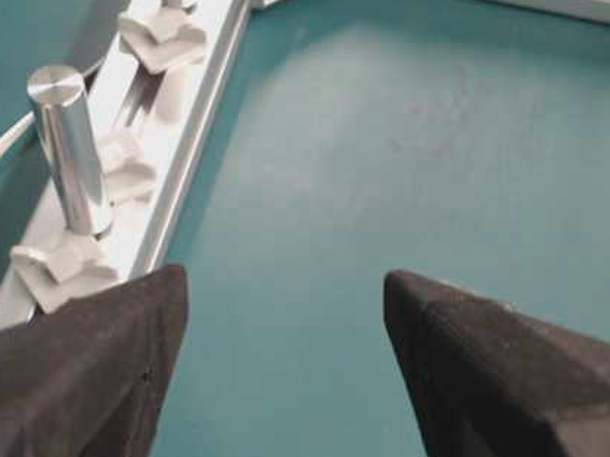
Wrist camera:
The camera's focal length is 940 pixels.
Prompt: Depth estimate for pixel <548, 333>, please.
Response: Approximately 11.7 centimetres

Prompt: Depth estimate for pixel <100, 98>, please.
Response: Approximately 25.8 centimetres

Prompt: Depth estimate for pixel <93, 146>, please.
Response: Approximately 20.9 centimetres

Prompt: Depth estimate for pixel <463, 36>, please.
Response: Approximately 32.3 centimetres

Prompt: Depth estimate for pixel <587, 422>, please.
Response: Approximately 9.0 centimetres

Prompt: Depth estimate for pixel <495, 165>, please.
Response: Approximately 29.4 centimetres

